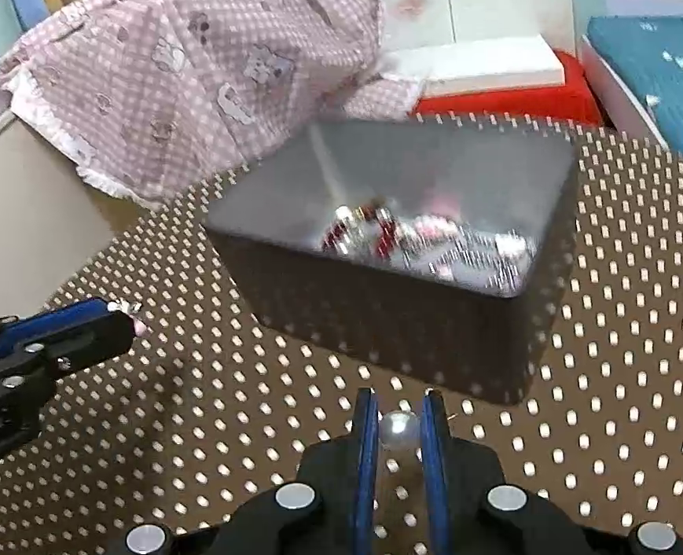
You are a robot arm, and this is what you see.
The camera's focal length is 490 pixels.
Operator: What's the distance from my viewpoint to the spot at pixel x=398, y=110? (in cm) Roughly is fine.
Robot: 117 cm, roughly.
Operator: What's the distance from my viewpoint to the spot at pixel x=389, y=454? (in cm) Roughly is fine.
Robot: 18 cm, roughly.
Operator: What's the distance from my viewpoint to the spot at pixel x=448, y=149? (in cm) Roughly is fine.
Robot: 22 cm, roughly.
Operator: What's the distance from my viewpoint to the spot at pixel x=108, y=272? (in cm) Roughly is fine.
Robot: 33 cm, roughly.
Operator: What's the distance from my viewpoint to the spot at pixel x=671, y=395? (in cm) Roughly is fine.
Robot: 16 cm, roughly.
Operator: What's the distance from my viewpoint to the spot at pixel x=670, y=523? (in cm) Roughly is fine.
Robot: 12 cm, roughly.
